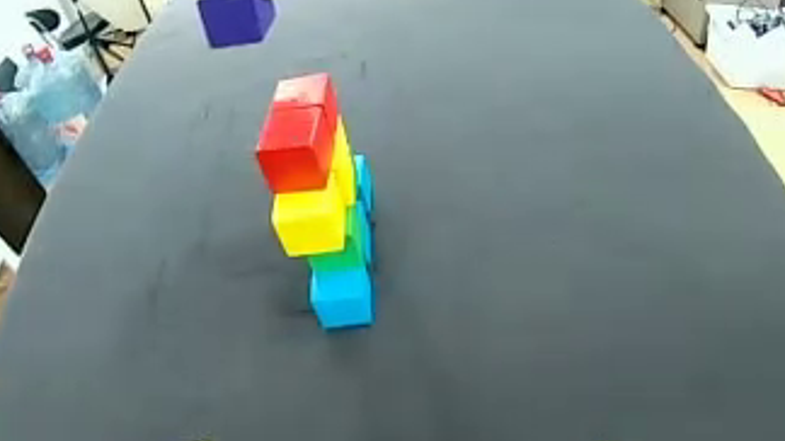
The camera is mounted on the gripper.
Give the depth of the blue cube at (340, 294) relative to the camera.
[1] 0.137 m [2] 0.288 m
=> 2
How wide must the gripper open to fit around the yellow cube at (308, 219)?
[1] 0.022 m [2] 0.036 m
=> 2
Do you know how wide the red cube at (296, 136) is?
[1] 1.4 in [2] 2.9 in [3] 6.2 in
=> 1
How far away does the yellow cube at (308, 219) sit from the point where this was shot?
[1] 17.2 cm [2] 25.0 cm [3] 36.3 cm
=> 2
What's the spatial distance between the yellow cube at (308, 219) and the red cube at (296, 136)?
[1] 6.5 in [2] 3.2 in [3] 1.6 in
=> 3
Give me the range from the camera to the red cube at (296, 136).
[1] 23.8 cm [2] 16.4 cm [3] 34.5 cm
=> 1
